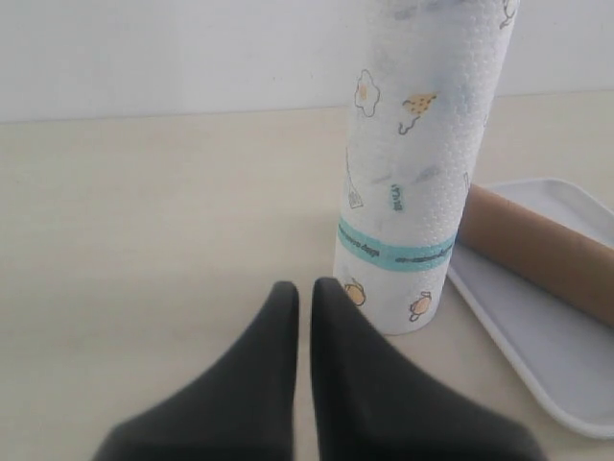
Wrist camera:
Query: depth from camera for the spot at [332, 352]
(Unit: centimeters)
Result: around 8 cm
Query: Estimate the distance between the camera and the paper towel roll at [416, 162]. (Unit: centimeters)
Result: around 26 cm
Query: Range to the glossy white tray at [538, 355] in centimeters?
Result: around 32 cm
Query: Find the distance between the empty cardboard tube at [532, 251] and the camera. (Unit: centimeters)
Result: around 36 cm
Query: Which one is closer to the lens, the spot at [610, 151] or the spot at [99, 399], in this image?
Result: the spot at [99, 399]
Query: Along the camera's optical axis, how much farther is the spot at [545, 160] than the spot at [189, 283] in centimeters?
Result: around 18 cm
